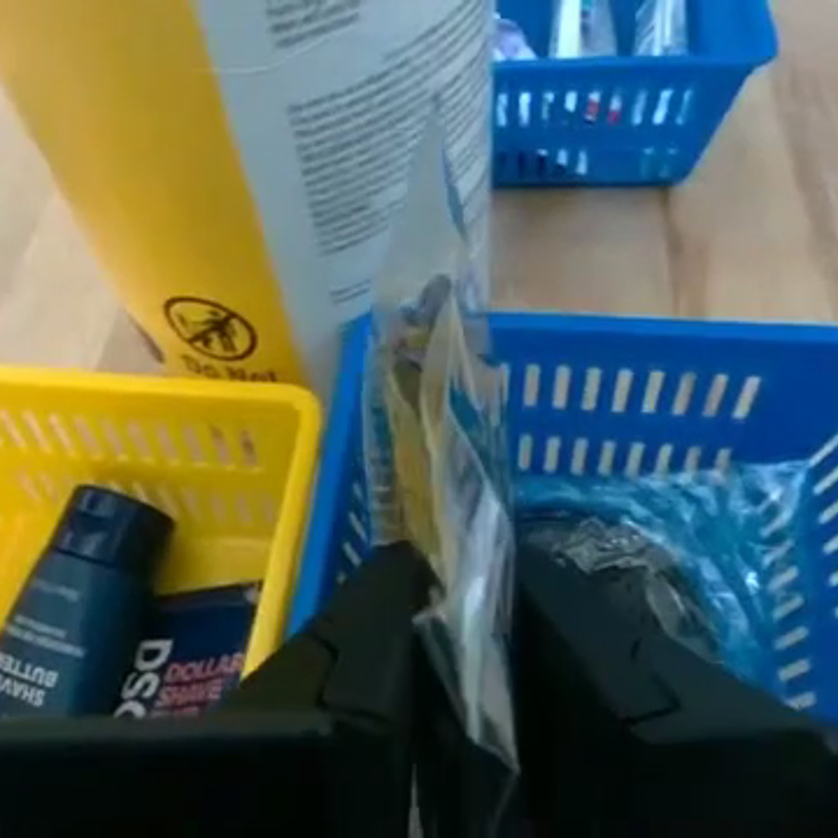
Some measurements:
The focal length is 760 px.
- Which side, right or left, should the arm veer to deliberately nudge the dark bottle near (52,673)?
- Left
- Of left or right, which half of the picture contains the dark bottle near (52,673)?
- Left
